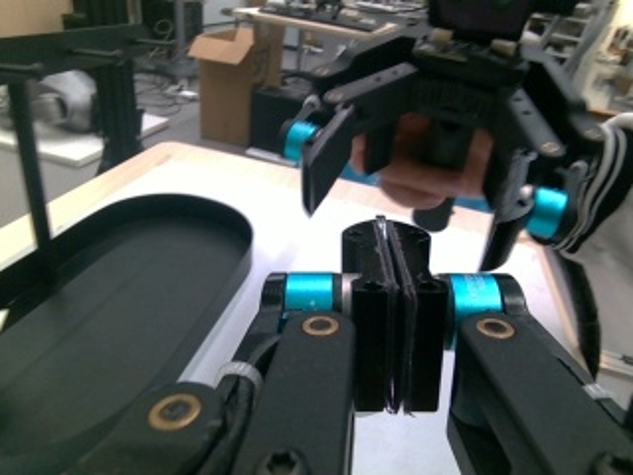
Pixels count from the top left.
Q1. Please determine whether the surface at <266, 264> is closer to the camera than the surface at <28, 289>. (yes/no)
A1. No

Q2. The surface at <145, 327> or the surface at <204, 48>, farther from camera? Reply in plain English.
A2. Between the surface at <145, 327> and the surface at <204, 48>, the more distant from the lens is the surface at <204, 48>.

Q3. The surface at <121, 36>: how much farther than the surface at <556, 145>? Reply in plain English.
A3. How much farther the surface at <121, 36> is than the surface at <556, 145> from the camera: 19.8 cm.

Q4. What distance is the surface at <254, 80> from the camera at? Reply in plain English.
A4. Looking through the camera, the surface at <254, 80> is about 226.0 cm away.

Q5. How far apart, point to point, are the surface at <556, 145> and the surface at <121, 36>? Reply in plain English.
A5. The distance separating the surface at <556, 145> and the surface at <121, 36> is roughly 33.4 cm.

